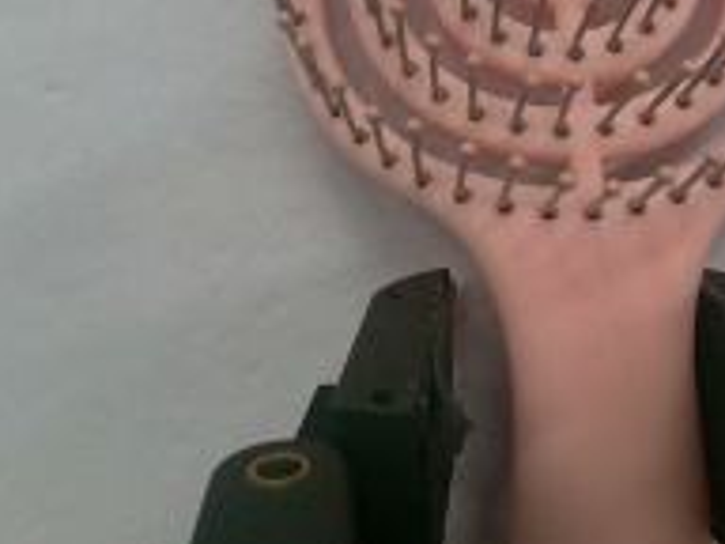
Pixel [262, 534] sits 0.062 m from the camera.
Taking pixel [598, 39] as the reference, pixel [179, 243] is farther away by 0.027 m.
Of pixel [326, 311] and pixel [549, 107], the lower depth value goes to pixel [549, 107].
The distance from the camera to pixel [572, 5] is 0.094 m.
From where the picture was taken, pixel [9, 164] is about 0.126 m away.
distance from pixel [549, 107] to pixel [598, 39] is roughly 0.010 m
